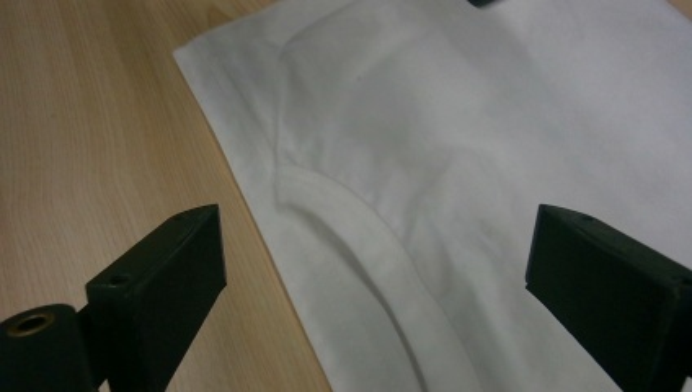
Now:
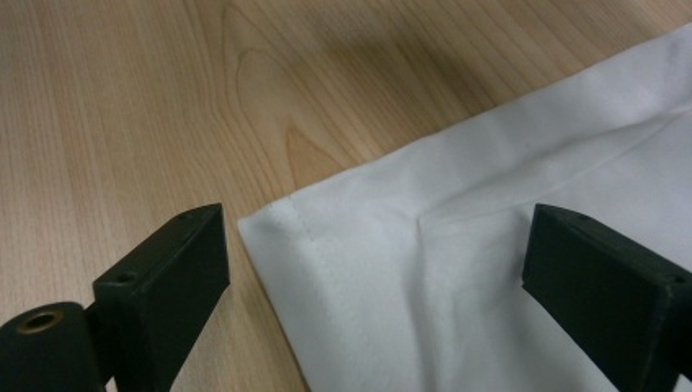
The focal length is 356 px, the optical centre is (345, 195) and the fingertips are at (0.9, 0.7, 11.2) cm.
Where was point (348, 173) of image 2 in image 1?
[240, 20]
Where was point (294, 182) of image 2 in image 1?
[207, 27]
